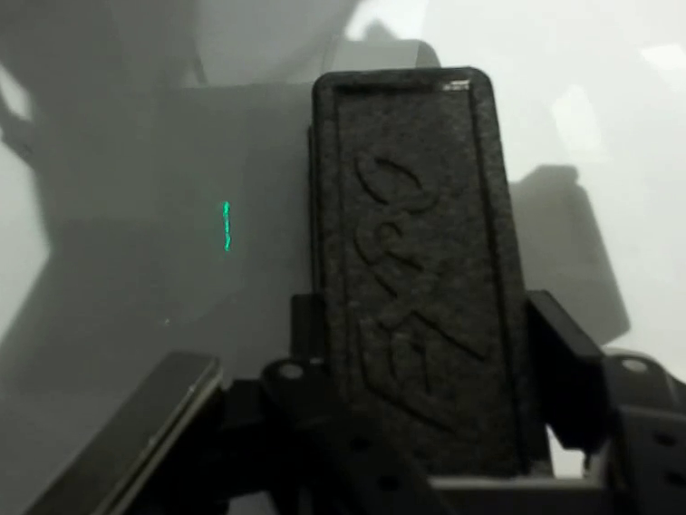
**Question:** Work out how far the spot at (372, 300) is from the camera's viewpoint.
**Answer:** 15.2 cm

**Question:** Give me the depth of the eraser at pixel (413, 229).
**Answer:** 15.9 cm

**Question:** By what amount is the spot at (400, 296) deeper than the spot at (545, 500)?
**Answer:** 5.9 cm

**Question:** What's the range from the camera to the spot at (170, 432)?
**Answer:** 10.1 cm

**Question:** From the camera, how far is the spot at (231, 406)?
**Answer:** 11.8 cm

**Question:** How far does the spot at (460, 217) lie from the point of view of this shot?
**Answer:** 16.1 cm

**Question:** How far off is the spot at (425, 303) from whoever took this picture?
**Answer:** 15.2 cm

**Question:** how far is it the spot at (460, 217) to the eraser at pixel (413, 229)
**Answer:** 1.2 cm

